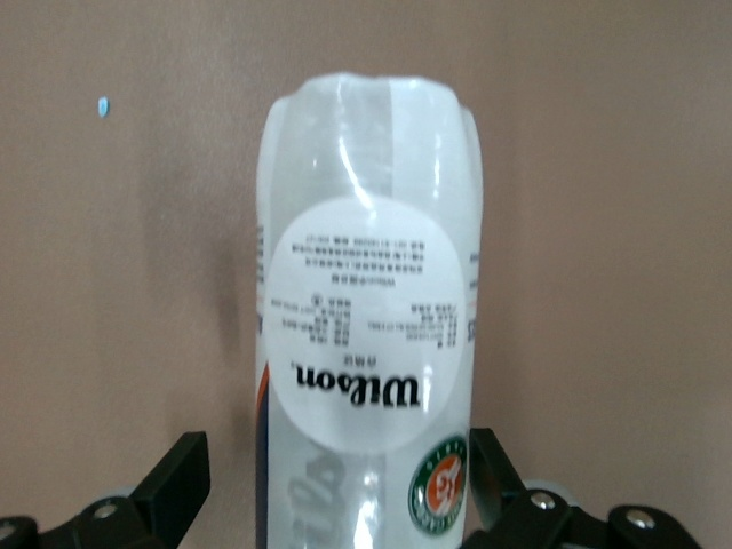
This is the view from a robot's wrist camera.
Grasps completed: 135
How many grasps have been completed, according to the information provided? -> A total of 135 grasps have been completed.
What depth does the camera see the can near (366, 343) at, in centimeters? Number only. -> 11.8
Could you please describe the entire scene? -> A glossy, whitish cylindrical package bearing an upside-down Wilson logo and a round green and orange emblem occupies the centre of the view. The black fingers of a gripper, fitted with visible screws, extend into the lower left and lower right. The background is a plain brown surface with a small light blue speck at the upper left.
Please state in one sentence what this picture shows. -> The picture shows a shiny, whitish cylindrical package with an upside-down Wilson label, positioned between two black gripper fingers against a plain brown surface.
